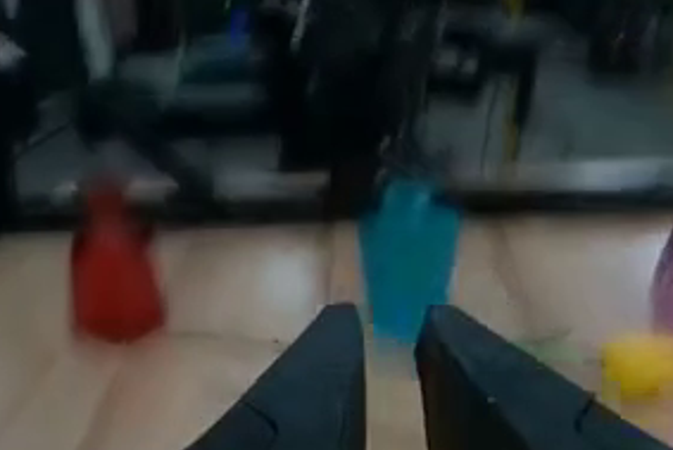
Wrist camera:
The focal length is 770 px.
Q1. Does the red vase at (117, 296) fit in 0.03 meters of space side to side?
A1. no

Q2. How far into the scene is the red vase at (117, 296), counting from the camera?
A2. The depth of the red vase at (117, 296) is 0.530 meters.

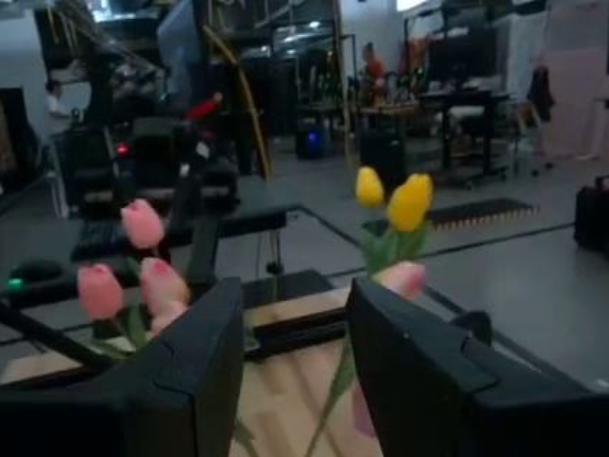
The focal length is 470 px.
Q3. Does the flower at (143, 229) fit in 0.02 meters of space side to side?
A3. no

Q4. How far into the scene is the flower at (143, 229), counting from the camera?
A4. The depth of the flower at (143, 229) is 0.474 meters.

